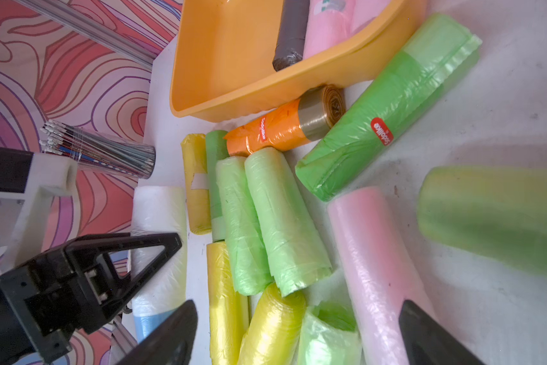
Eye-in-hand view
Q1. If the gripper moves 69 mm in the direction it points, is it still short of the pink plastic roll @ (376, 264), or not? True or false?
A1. false

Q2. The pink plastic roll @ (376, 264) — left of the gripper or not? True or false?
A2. false

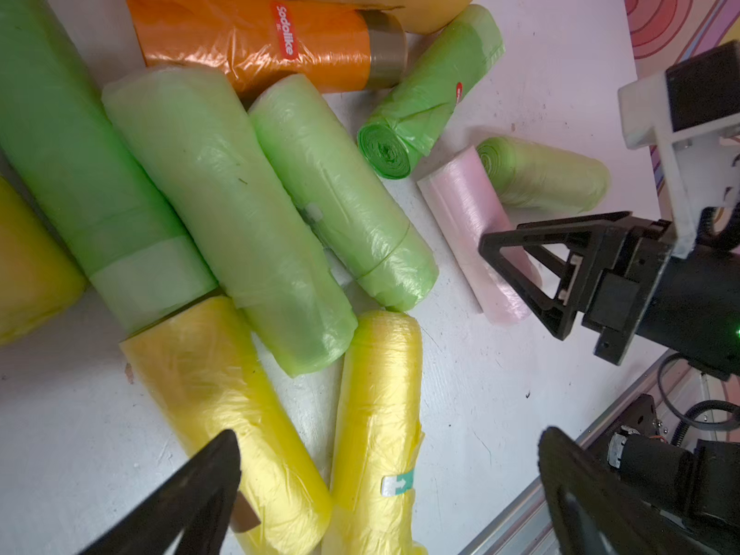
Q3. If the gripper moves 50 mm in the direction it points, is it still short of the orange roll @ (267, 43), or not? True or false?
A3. true

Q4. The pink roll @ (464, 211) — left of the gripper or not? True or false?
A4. false

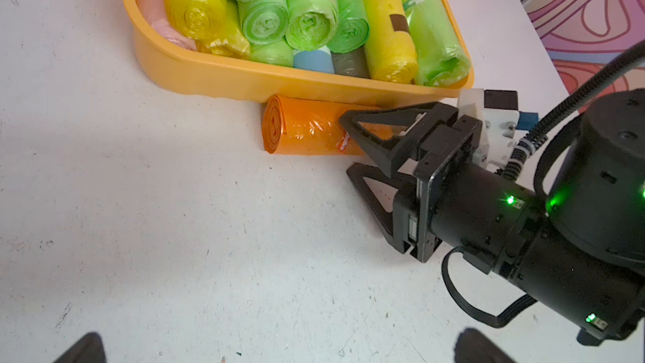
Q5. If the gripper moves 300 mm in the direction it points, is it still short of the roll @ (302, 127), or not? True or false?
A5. false

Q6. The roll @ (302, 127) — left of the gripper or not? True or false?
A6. false

